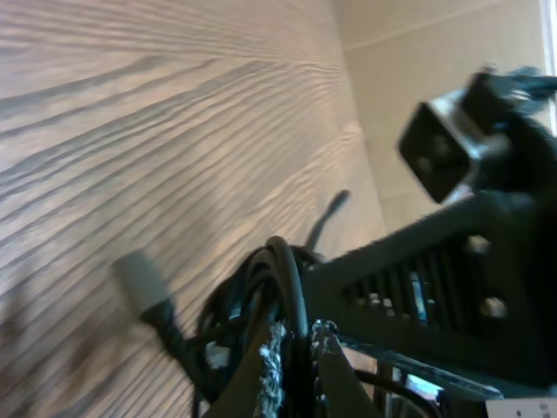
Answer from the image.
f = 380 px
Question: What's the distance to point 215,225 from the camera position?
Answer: 253 millimetres.

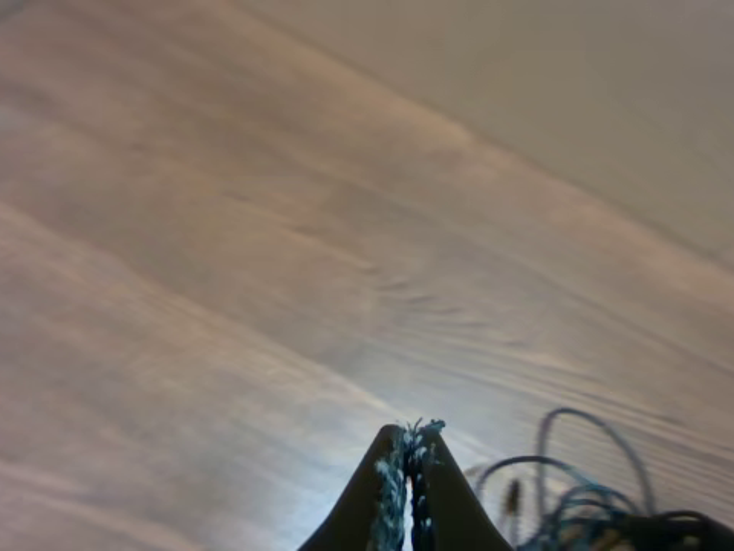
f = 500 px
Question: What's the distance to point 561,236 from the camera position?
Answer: 588 millimetres.

